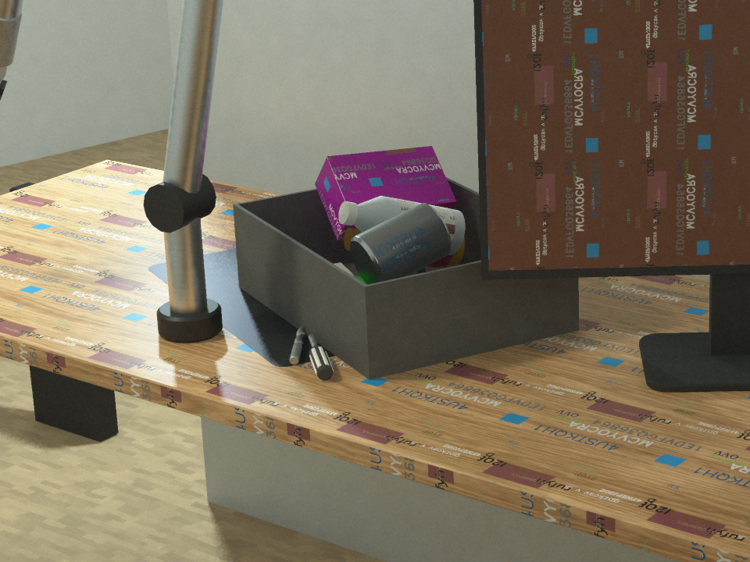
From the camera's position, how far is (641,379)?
91.77 inches

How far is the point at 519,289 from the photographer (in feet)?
7.975

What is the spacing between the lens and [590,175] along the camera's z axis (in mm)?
2289

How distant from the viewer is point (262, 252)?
260.3cm

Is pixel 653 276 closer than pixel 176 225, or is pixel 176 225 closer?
pixel 176 225

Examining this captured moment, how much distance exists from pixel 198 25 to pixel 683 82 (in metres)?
0.584

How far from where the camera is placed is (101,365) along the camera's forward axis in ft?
8.044

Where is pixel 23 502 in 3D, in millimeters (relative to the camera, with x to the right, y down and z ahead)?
(-678, 427, 3765)

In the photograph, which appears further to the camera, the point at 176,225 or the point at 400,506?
the point at 400,506

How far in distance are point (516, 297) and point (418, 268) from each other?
0.130 meters

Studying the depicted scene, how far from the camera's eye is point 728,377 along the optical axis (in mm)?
2300

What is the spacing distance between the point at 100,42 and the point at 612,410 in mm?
4130

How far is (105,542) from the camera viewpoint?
3588 millimetres

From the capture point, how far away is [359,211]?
2.514 metres

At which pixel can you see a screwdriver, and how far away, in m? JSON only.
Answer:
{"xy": [319, 360], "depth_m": 2.381}

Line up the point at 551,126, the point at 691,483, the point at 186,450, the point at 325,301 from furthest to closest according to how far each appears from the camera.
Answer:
the point at 186,450
the point at 325,301
the point at 551,126
the point at 691,483

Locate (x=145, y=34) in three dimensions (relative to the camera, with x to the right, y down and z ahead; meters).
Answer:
(-0.729, -0.784, 6.213)

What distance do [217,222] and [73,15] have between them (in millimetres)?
3214
